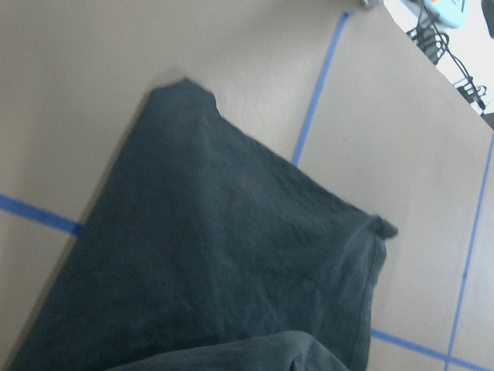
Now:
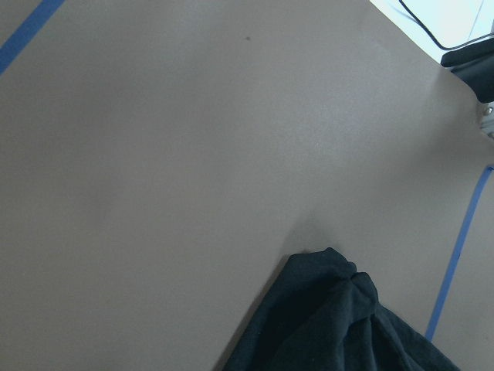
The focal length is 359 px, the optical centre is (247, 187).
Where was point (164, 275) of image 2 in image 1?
[48, 80]
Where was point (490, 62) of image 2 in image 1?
out of view
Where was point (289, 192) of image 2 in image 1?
[164, 17]
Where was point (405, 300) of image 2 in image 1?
[276, 121]
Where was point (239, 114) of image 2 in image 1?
out of view
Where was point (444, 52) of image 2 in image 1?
out of view
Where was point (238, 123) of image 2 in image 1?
out of view
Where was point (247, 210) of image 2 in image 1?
[123, 29]
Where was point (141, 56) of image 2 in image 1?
out of view
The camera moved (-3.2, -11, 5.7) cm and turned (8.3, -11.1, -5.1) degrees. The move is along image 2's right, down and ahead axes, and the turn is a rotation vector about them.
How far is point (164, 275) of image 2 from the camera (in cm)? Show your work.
Same point in image 1: (48, 80)
Lens distortion: small
Corrected for the turn = (48, 80) rotated by (-8.3, 11.1, 5.1) degrees = (143, 128)
Disparity in y = 128 - 275 = -147 px
Pixels from centre = 128 - 187 = -59 px
Depth = (focal length * move down - pixels from centre * move ahead) / disparity = (359 * (-11) - (-59) * 5.7) / (-147) = (-3949 - (-336.3)) / (-147) = -3612.7 / (-147) = 24.6 cm
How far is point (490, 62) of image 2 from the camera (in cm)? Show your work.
Same point in image 1: out of view, so can't triangulate
Depth by eye: about 37.2 cm
